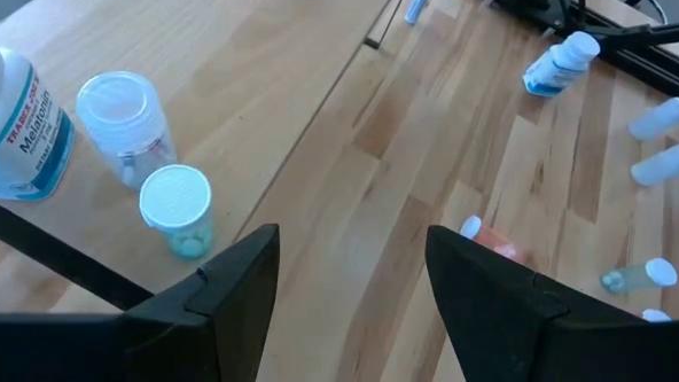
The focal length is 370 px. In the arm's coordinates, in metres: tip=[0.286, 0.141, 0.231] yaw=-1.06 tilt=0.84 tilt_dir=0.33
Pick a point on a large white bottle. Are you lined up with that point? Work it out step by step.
Large white bottle: at (2, 119)
Going straight down, the gripper lands at: (282, 327)
Error right in the image: about -0.133 m
Error up in the image: about 0.054 m
Image right, in the arm's axes = (cos(yaw), sin(yaw)) = (cos(-1.06), sin(-1.06)) = (0.489, -0.872)
Image up, in the arm's axes = (-sin(yaw), cos(yaw)) = (0.872, 0.489)
Move = error right * image right + error up * image up = -0.133 * (0.489, -0.872) + 0.054 * (0.872, 0.489) = (-0.018, 0.142) m
Goal = tip + move = (0.286, 0.141) + (-0.018, 0.142) = (0.268, 0.283) m
Length of the move = sqrt((-0.018)^2 + 0.142^2) = 0.143 m
Lined up (within 0.02 m)? 0.143 >= 0.02, so no
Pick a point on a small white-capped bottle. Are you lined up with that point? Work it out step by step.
Small white-capped bottle: at (177, 203)
Going straight down, the gripper lands at: (282, 327)
Error right in the image: about -0.062 m
Error up in the image: about 0.023 m
Image right, in the arm's axes = (cos(yaw), sin(yaw)) = (cos(-1.06), sin(-1.06)) = (0.489, -0.872)
Image up, in the arm's axes = (-sin(yaw), cos(yaw)) = (0.872, 0.489)
Move = error right * image right + error up * image up = -0.062 * (0.489, -0.872) + 0.023 * (0.872, 0.489) = (-0.010, 0.065) m
Goal = tip + move = (0.286, 0.141) + (-0.010, 0.065) = (0.276, 0.206) m
Length of the move = sqrt((-0.010)^2 + 0.065^2) = 0.066 m
Lined up (within 0.02 m)? 0.066 >= 0.02, so no
